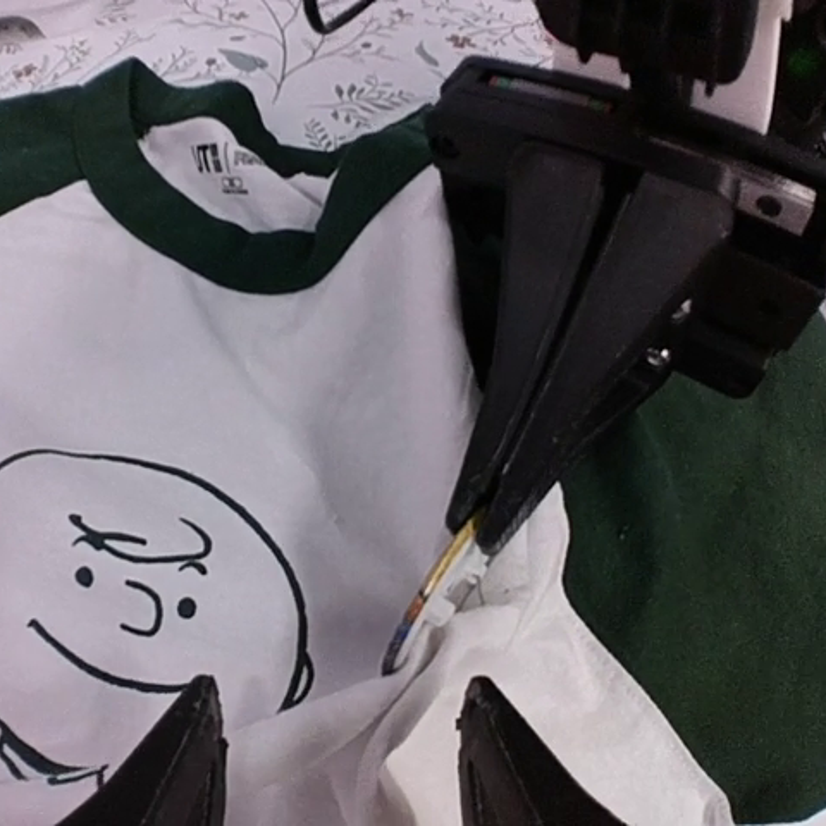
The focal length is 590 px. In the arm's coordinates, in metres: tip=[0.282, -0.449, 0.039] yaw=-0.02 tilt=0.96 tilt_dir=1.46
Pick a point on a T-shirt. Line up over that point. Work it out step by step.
T-shirt: pixel (136, 394)
Going straight down, the gripper lands at: (335, 707)
Error right in the picture ≈ -0.055 m
Error up in the picture ≈ 0.081 m
Picture right, in the arm's axes = (cos(yaw), sin(yaw)) = (cos(-0.02), sin(-0.02)) = (1.000, -0.020)
Picture up, in the arm's axes = (-sin(yaw), cos(yaw)) = (0.020, 1.000)
Move = error right × picture right + error up × picture up = -0.055 × (1.000, -0.020) + 0.081 × (0.020, 1.000) = (-0.053, 0.082) m
Target = tip + move = (0.282, -0.449) + (-0.053, 0.082) = (0.229, -0.367) m
Distance to move = √((-0.053)² + 0.082²) = 0.098 m
Already lined up (within 0.02 m)? 0.098 ≥ 0.02, so no
